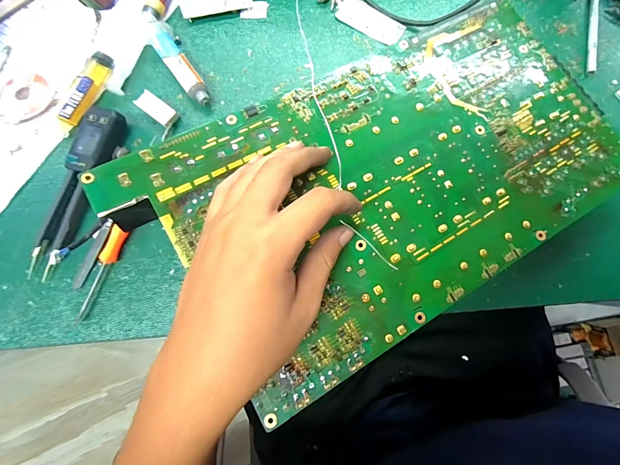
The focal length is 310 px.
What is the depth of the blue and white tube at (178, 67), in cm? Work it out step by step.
Edges: (148, 21), (205, 104)
Actual size across the view: about 9.5 cm
Size in pixels = sqrt((205 - 148)^2 + (104 - 21)^2) = 101 px
Distance = focal length * actual size / size in pixels = 310 * 9.5 / 101 = 29.2 cm
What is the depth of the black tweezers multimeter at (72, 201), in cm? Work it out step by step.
Edges: (113, 109), (28, 279)
Actual size across the view: about 15.8 cm
Size in pixels = sqrt((113 - 28)^2 + (279 - 109)^2) = 190 px
Distance = focal length * actual size / size in pixels = 310 * 15.8 / 190 = 25.8 cm
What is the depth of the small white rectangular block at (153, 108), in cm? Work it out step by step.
Edges: (139, 95), (174, 122)
Actual size across the view: about 4.0 cm
Size in pixels = sqrt((174 - 139)^2 + (122 - 95)^2) = 44 px
Distance = focal length * actual size / size in pixels = 310 * 4.0 / 44 = 28.2 cm
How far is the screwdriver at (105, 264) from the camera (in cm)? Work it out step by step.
Edges: (121, 228), (77, 321)
Actual size across the view: about 8.2 cm
Size in pixels = sqrt((121 - 77)^2 + (321 - 228)^2) = 103 px
Distance = focal length * actual size / size in pixels = 310 * 8.2 / 103 = 24.7 cm
